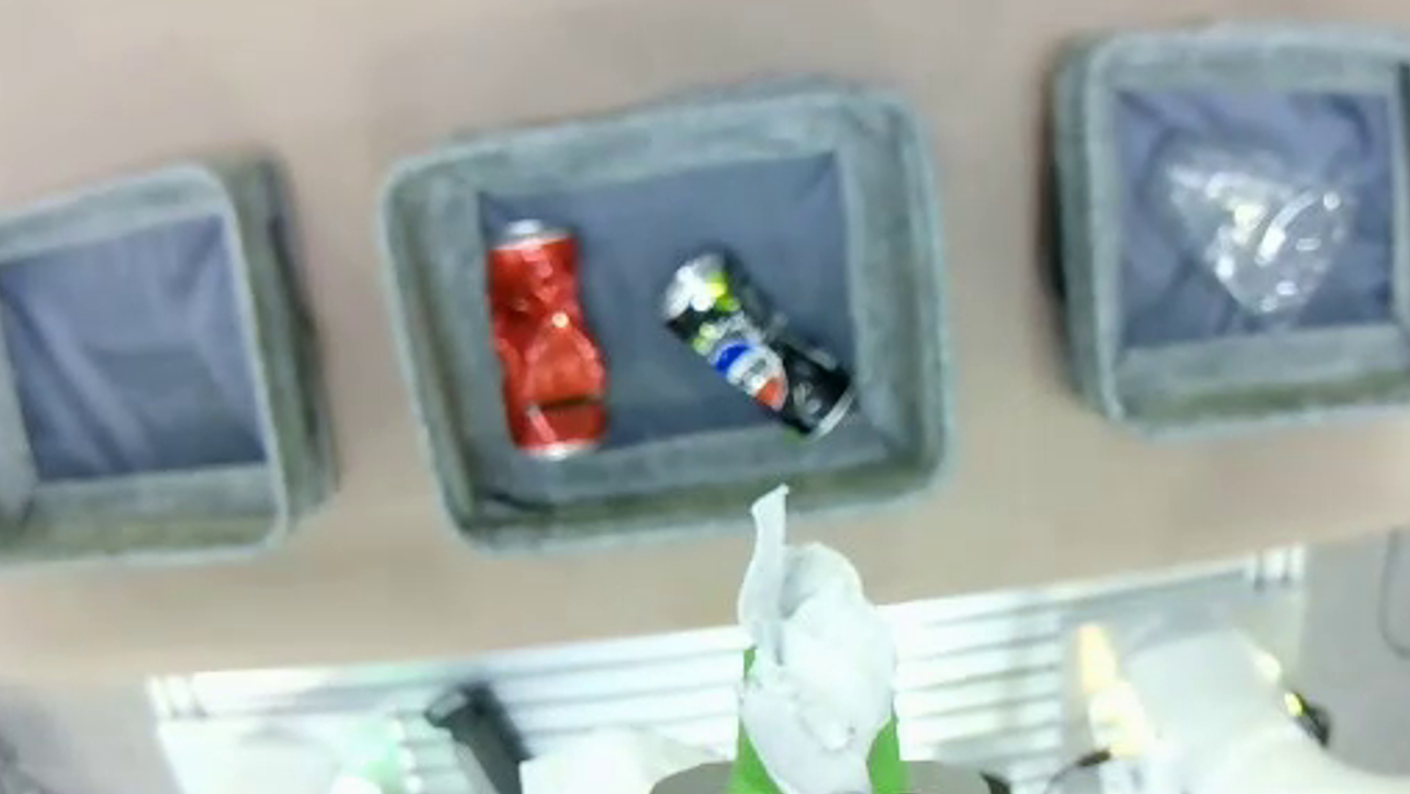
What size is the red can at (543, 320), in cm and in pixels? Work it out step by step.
Actual size: about 13.0 cm
Edges: (528, 224), (566, 454)
Apparent size = sqrt((566 - 528)^2 + (454 - 224)^2) = 233 px
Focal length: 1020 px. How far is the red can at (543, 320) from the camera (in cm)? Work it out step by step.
Depth = focal length * actual size / apparent size = 1020 * 13.0 / 233 = 56.9 cm
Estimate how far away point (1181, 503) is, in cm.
64.0
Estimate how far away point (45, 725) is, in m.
1.700
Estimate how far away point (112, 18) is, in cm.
51.6
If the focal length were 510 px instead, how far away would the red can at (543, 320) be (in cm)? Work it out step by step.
Depth = focal length * actual size / apparent size = 510 * 13.0 / 233 = 28.5 cm
